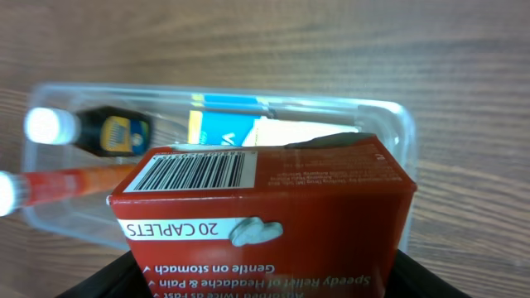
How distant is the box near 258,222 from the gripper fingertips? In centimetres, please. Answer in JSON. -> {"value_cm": 4.2}
